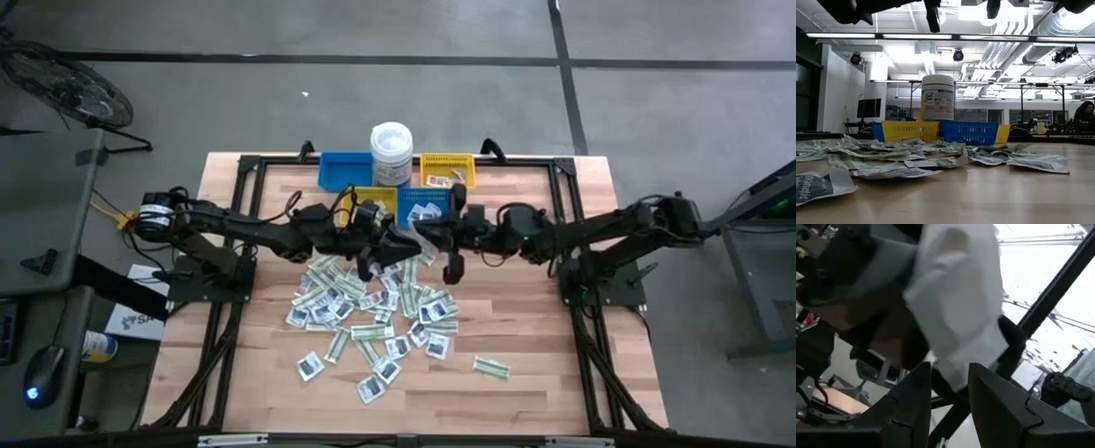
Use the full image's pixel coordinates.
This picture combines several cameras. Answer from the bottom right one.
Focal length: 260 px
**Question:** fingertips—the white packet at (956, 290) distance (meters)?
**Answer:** 0.048 meters

